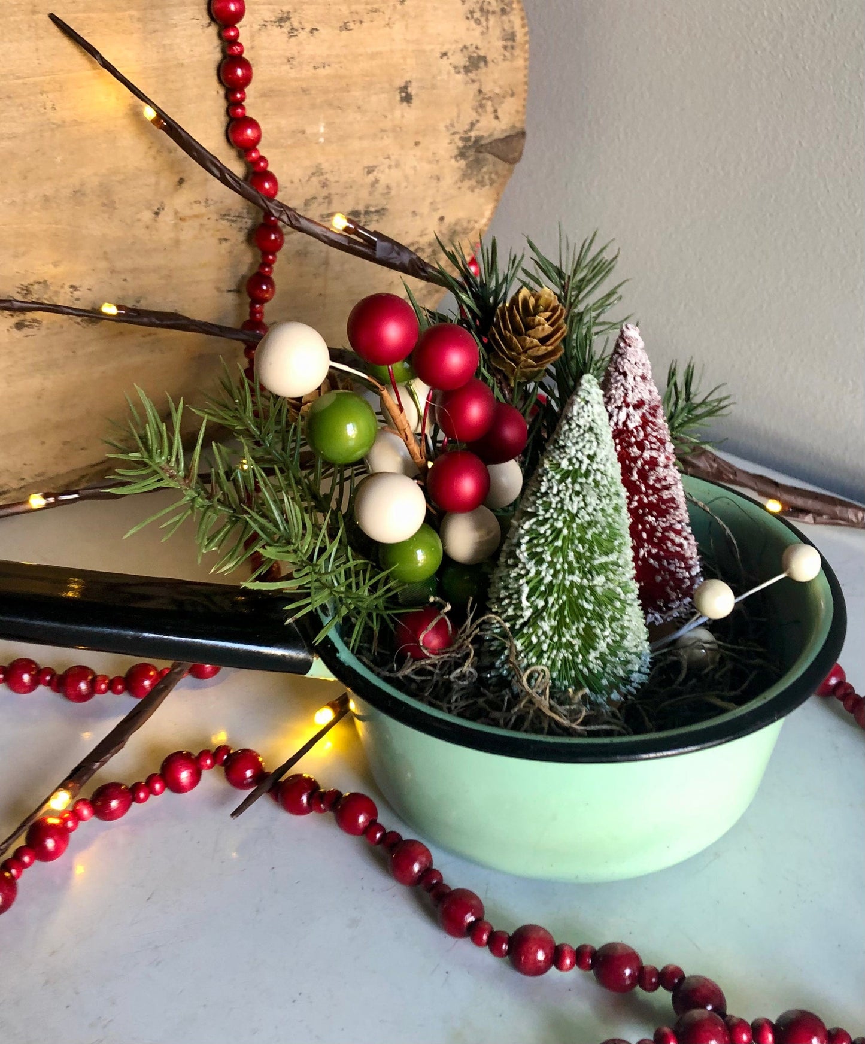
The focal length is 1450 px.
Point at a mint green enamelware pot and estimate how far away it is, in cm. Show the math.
Pixel: (601, 774)
Edges: (413, 825), (843, 633)
Apparent span = √((843 - 413)² + (825 - 633)²) = 471 px
Physical span ≈ 14.3 cm
Depth = focal length × physical span / apparent span = 1450 × 14.3 / 471 = 44.0 cm
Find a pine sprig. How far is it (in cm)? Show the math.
Pixel: (260, 504)
Edges: (139, 395), (391, 617)
Apparent span = √((391 - 139)² + (617 - 395)²) = 336 px
Physical span ≈ 10.8 cm
Depth = focal length × physical span / apparent span = 1450 × 10.8 / 336 = 46.6 cm
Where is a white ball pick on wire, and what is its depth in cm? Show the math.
Pixel: (292, 359)
Edges: (279, 394), (304, 322)
Apparent span = √((304 - 279)² + (394 - 322)²) = 76 px
Physical span ≈ 2.2 cm
Depth = focal length × physical span / apparent span = 1450 × 2.2 / 76 = 42.0 cm
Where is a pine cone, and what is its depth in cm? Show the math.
Pixel: (527, 334)
Edges: (510, 382), (545, 286)
Apparent span = √((545 - 510)² + (382 - 286)²) = 102 px
Physical span ≈ 3.3 cm
Depth = focal length × physical span / apparent span = 1450 × 3.3 / 102 = 46.9 cm
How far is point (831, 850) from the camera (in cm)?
48.4
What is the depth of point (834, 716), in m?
0.544
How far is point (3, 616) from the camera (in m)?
0.448
